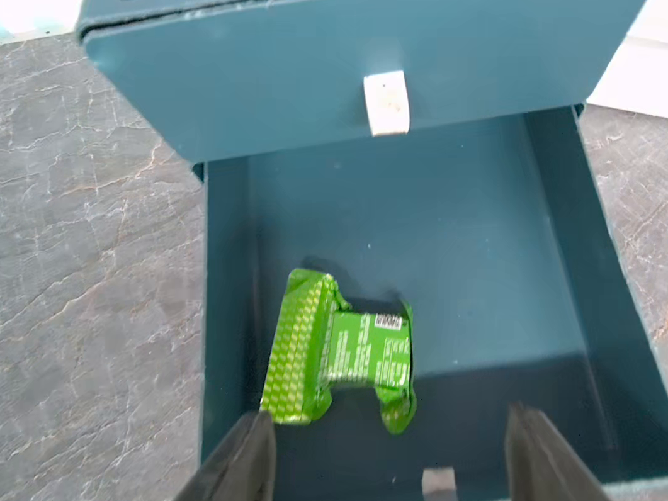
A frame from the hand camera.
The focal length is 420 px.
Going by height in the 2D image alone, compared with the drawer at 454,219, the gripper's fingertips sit lower.
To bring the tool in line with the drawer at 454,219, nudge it right.
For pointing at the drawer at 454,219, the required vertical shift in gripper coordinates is down.
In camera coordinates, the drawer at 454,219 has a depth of 0.26 m.
